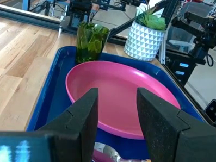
How much farther forward along the approach axis is the plate seen at x=118, y=94 than the fingertips? Use a full sentence. Answer: Depth-wise, along the approach, the plate seen at x=118, y=94 lies in front of the fingers by 28 centimetres.
